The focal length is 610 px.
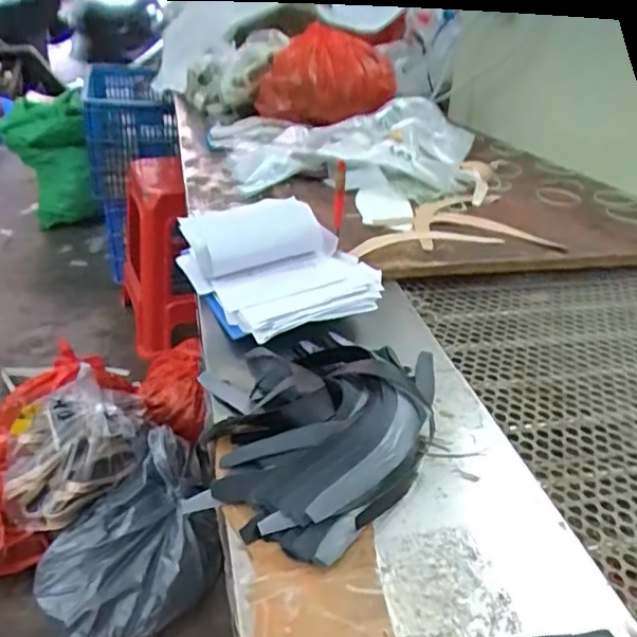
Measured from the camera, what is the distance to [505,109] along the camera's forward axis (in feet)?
3.904

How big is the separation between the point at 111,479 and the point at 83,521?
8.9cm

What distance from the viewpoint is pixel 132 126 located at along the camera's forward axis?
1.993 metres

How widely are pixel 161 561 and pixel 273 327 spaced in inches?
27.87

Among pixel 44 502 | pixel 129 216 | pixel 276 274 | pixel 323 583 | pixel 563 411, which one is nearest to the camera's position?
pixel 323 583

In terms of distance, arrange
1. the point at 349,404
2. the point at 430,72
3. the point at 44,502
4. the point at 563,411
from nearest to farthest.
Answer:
the point at 349,404, the point at 563,411, the point at 44,502, the point at 430,72

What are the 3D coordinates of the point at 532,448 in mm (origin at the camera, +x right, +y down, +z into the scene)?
(185, 112, 525)

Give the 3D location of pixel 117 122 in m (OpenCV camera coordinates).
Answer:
(-0.645, -0.632, 1.955)

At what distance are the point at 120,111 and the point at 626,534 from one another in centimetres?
189.9

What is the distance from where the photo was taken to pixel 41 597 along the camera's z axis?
103.3cm

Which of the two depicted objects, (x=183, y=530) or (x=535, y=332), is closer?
(x=535, y=332)

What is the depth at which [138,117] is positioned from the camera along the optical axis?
6.420 feet

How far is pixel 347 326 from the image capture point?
608 millimetres

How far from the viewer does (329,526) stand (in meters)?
0.398

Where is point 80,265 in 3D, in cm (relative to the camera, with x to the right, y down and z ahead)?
(-85.2, -19.2, 218.0)

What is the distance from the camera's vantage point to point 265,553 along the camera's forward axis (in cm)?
39.0

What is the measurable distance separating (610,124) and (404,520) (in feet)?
3.269

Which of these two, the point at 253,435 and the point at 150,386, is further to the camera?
the point at 150,386

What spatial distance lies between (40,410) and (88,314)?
0.862 m

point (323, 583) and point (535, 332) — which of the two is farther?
point (535, 332)

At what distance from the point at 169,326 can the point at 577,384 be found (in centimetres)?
125.5

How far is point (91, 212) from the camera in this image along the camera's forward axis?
214.5cm

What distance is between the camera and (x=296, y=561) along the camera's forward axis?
38.4 centimetres
